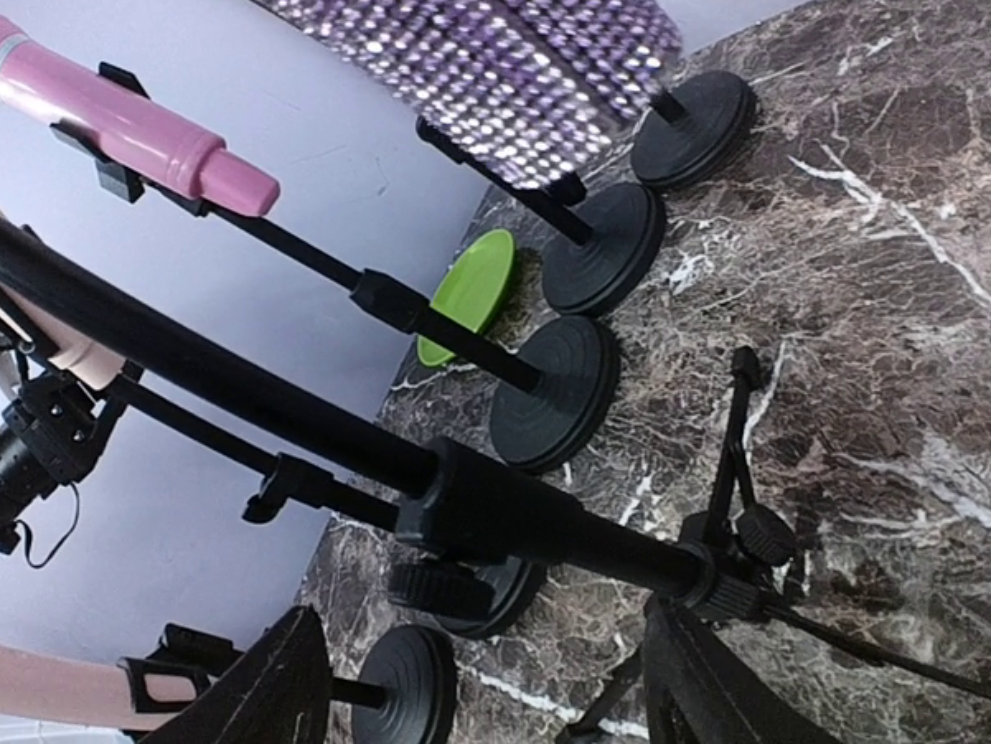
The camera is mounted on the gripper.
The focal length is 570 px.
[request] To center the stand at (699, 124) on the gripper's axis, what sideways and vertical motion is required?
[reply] The gripper should go 14.3 centimeters to the right and 7.7 centimeters up.
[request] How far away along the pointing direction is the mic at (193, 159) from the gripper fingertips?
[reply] Approx. 16.6 centimeters.
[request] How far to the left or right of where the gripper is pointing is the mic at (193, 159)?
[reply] Around 12.7 centimeters to the left.
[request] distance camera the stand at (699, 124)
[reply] Close to 34.1 centimeters.
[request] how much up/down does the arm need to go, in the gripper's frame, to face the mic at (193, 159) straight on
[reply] 7.0 centimeters up in the tool frame.
